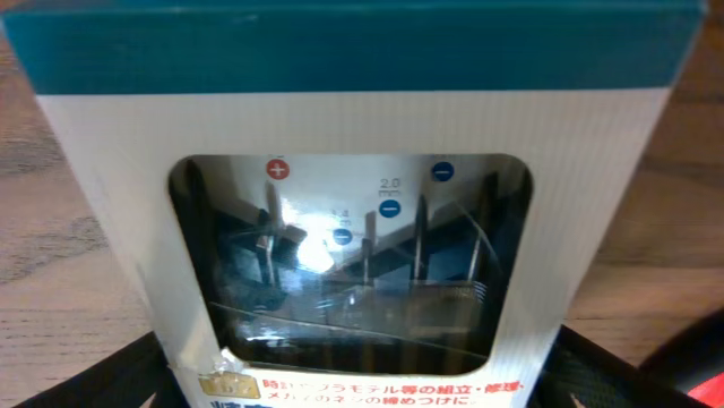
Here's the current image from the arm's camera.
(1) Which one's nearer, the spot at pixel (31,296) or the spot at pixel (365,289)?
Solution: the spot at pixel (365,289)
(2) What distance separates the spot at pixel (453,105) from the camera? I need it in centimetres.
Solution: ~4.3 centimeters
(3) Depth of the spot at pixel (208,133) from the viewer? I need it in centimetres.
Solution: ~4.5 centimeters
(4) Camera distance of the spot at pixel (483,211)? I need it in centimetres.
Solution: ~6.6 centimeters
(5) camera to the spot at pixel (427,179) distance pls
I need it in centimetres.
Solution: ~6.5 centimeters
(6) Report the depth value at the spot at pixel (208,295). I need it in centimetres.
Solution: ~6.3 centimeters
